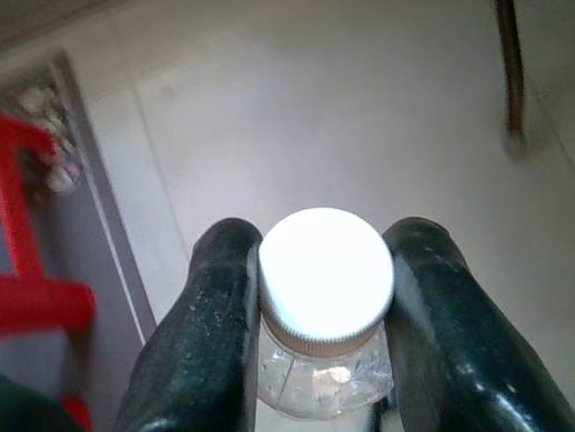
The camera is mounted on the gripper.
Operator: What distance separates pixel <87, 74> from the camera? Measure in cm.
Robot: 80.2 cm
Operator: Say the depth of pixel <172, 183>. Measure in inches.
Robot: 29.2 in
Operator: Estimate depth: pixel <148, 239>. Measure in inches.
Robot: 29.0 in
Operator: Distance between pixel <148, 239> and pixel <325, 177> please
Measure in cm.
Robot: 30.8 cm
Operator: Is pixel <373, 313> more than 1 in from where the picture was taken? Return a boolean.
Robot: true
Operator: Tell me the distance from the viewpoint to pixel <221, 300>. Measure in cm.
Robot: 6.6 cm
